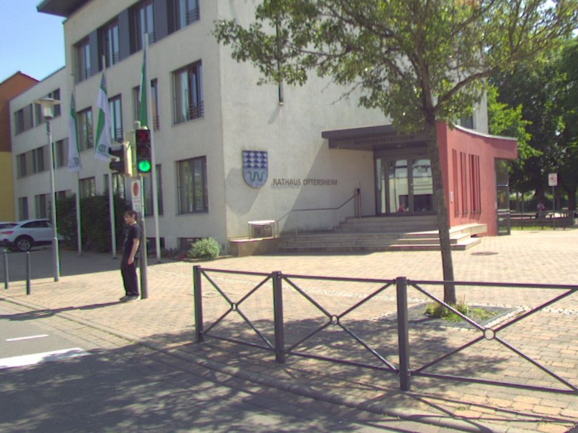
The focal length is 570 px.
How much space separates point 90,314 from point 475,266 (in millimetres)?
8465

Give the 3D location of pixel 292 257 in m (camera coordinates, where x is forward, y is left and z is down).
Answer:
(18.39, -0.15, 1.28)

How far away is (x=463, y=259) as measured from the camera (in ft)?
49.5

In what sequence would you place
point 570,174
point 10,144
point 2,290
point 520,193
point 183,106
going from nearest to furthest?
point 2,290, point 183,106, point 570,174, point 520,193, point 10,144

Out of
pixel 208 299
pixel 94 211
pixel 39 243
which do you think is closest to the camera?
pixel 208 299

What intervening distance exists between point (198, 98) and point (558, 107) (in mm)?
29320

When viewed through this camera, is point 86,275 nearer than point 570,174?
Yes

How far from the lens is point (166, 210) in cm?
2237

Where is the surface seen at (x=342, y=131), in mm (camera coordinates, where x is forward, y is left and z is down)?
(20303, -1951, -2945)

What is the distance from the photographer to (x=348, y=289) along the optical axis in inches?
427

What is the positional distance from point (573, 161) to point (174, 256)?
31672mm

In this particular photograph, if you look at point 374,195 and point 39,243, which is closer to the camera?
point 374,195

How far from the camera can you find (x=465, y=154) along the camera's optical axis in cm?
2291

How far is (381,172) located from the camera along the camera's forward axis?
78.6 feet

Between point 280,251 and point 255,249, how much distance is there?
982mm

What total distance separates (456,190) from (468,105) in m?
14.9

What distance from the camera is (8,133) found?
159 feet

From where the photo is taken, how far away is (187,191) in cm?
2224

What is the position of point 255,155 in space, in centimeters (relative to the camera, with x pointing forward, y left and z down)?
(1984, 109, -203)

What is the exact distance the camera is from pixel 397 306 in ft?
28.5

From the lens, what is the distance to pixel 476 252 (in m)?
16.2

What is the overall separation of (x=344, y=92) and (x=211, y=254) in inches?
450

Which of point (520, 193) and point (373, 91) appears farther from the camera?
point (520, 193)
